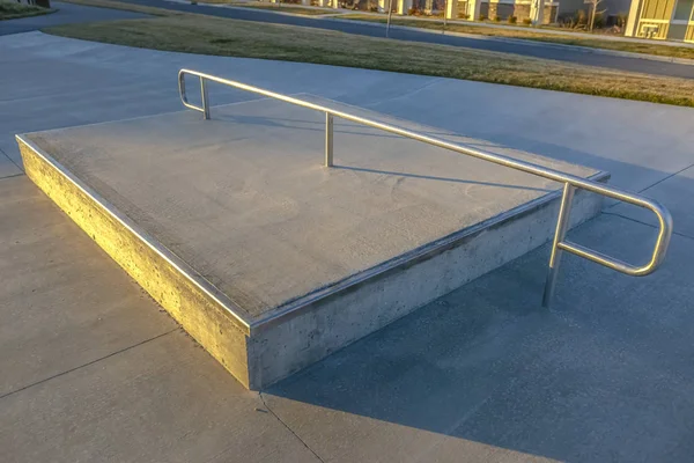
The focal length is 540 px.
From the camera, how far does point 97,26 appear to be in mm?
20094

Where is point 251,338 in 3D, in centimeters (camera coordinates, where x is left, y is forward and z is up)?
(47, 263, -52)

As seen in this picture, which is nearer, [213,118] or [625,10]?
[213,118]

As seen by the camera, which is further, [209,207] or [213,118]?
[213,118]

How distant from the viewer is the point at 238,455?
240 centimetres

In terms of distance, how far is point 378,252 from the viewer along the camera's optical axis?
3326 millimetres

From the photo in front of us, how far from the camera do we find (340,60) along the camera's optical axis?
42.2ft

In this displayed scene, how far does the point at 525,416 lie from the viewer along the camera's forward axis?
2648 mm

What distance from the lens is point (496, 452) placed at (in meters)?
2.46

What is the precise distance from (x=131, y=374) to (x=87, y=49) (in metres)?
14.5

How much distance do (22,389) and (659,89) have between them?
445 inches

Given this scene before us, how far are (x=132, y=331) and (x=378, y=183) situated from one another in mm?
2257

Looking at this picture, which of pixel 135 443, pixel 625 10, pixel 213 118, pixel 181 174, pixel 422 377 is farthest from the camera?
pixel 625 10

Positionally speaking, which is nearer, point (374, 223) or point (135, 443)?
point (135, 443)

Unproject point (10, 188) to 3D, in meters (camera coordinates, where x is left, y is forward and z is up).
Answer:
(3.28, 5.26, 0.42)

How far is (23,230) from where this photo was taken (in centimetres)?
438

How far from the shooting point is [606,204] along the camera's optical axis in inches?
201

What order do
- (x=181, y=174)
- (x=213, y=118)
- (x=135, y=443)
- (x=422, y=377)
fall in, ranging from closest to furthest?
(x=135, y=443) < (x=422, y=377) < (x=181, y=174) < (x=213, y=118)

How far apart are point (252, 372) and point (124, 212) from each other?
179cm

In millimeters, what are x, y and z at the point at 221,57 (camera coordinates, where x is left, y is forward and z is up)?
(3205, 13750, 4446)

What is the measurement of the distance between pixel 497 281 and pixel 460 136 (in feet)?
8.55

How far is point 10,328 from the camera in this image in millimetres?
3213

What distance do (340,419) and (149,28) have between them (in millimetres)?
20431
